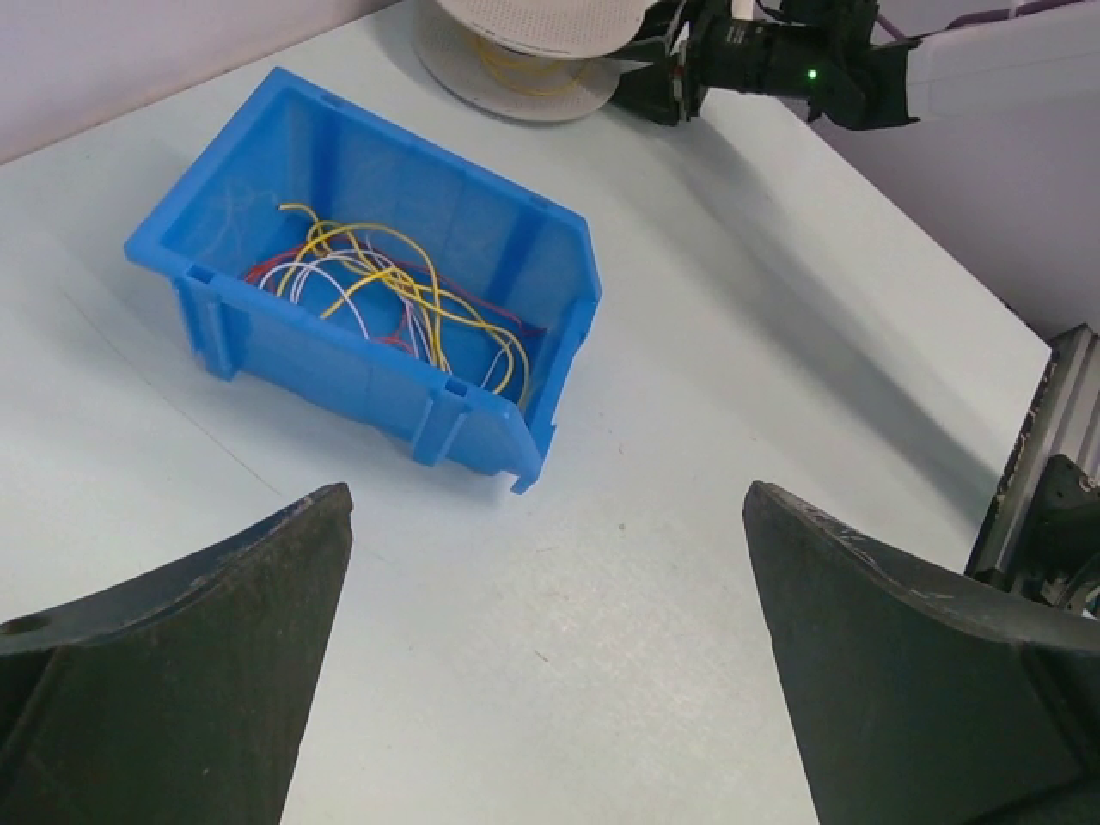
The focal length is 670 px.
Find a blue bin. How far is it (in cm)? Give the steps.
Pixel: (329, 368)
Opposite edges: (175, 186), (567, 378)
Apparent size = sqrt((567 - 175)^2 + (378 - 186)^2) = 436 px
Physical size ≈ 24.2 cm
Distance from the camera = focal length * physical size / apparent size = 670 * 24.2 / 436 = 37.2 cm
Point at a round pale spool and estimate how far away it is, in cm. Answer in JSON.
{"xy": [518, 42], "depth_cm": 52.6}
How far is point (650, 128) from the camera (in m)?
0.649
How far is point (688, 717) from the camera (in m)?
0.431
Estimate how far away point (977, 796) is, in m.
0.071
